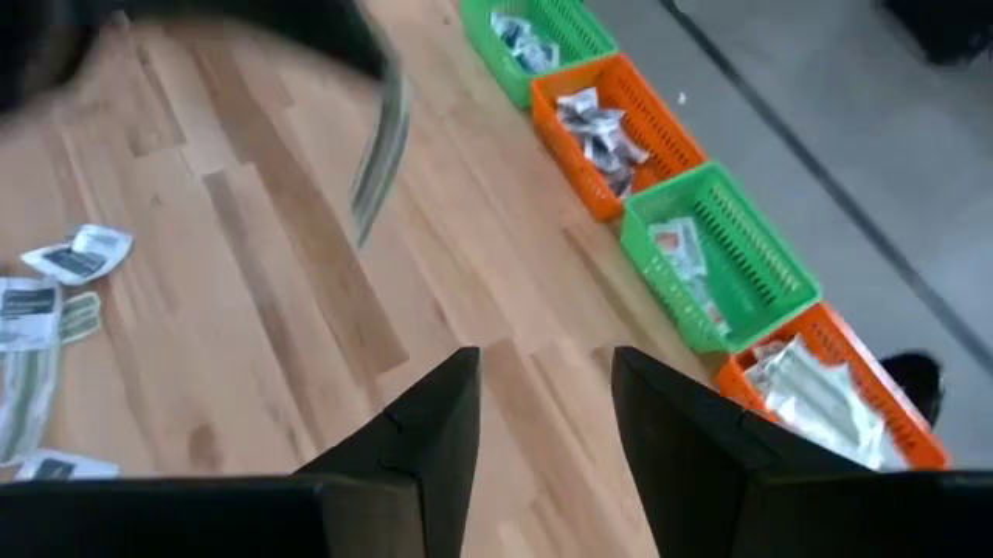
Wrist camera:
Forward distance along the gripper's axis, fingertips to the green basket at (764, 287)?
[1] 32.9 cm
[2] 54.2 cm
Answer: [1]
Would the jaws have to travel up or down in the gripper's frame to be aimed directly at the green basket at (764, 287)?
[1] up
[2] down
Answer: [2]
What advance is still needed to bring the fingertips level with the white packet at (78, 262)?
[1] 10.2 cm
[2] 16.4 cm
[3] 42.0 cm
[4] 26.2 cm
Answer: [4]
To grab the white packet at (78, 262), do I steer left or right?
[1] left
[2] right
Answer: [1]
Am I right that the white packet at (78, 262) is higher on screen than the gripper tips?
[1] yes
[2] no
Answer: [1]
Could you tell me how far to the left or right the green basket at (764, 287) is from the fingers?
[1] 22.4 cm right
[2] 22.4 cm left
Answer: [1]
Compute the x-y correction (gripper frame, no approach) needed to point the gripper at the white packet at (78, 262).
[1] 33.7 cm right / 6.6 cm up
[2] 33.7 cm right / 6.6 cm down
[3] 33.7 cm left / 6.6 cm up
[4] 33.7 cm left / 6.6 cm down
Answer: [4]
